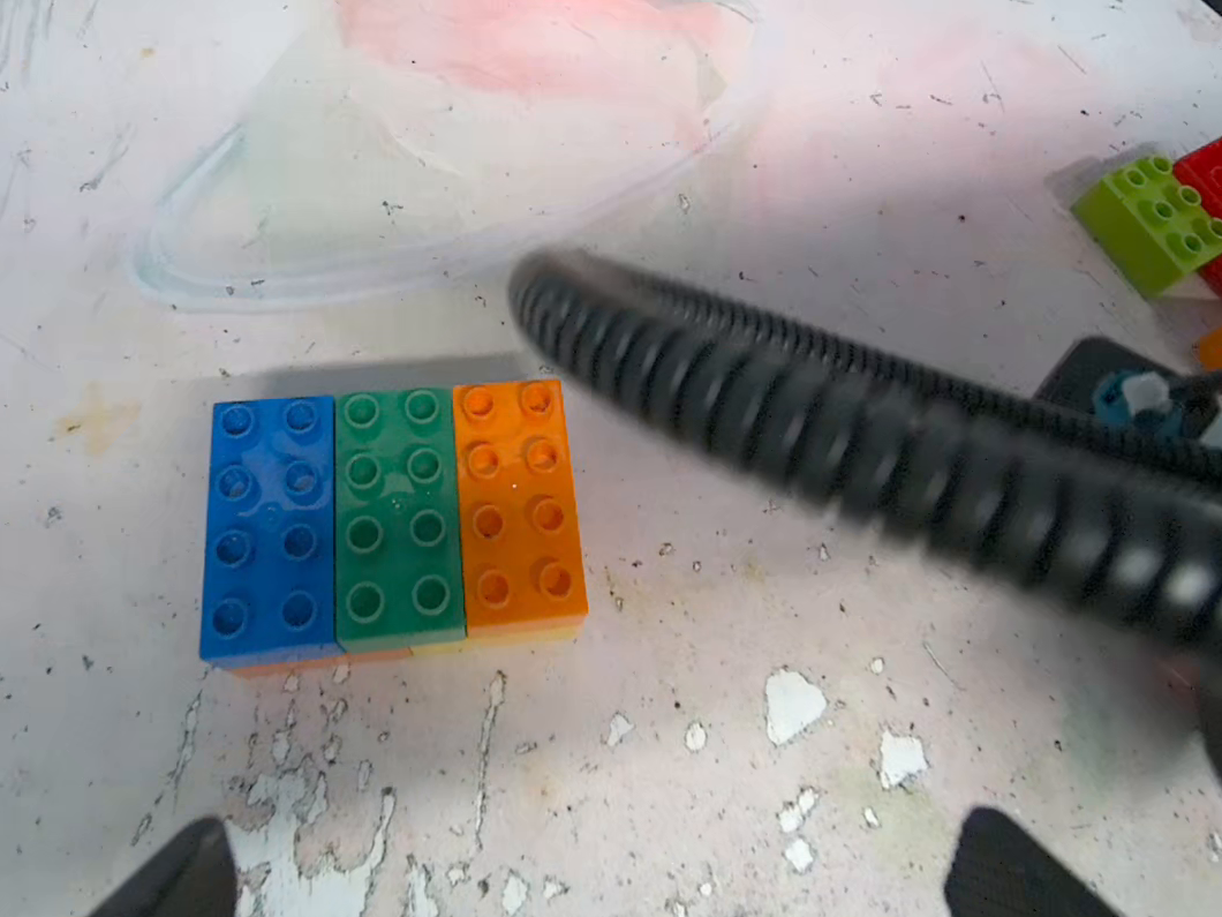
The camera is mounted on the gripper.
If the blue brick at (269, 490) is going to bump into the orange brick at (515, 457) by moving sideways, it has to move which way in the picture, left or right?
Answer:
Right.
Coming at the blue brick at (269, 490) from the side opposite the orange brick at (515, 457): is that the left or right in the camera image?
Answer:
Left.
